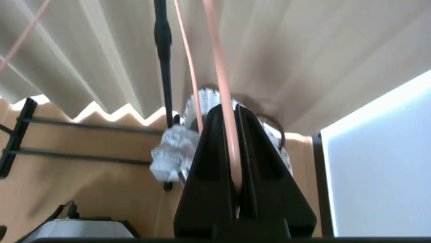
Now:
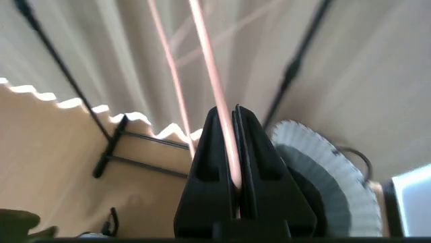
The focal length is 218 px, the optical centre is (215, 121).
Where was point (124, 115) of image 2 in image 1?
[28, 99]
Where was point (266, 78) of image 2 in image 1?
hidden
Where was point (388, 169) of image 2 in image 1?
[315, 124]
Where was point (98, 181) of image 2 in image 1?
[6, 180]
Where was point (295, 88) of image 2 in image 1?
[201, 52]
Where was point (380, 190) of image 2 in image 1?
[311, 143]
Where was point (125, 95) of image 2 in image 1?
[15, 76]
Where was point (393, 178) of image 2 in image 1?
[321, 131]
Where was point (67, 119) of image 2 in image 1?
out of view
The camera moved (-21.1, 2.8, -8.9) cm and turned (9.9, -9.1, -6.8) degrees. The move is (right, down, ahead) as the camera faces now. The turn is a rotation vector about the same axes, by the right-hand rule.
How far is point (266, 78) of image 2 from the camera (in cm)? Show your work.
Same point in image 1: hidden, so can't triangulate
Estimated depth ≈ 81.5 cm
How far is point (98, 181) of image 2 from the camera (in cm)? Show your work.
Same point in image 1: (6, 180)
Lens distortion: too large to triangulate
Estimated depth ≈ 116.4 cm
